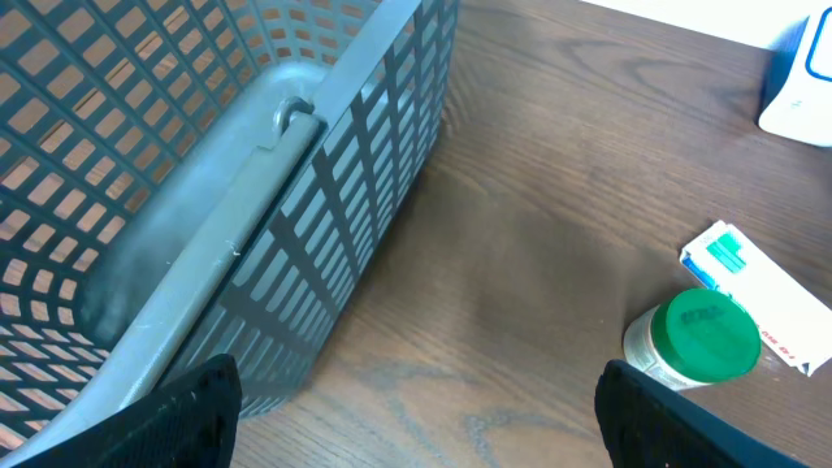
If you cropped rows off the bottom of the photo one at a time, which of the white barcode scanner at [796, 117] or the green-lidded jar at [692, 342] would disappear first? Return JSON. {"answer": "the green-lidded jar"}
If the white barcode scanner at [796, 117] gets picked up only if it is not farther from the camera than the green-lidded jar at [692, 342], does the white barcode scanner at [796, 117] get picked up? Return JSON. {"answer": "no"}
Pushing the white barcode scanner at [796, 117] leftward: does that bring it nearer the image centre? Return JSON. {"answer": "yes"}
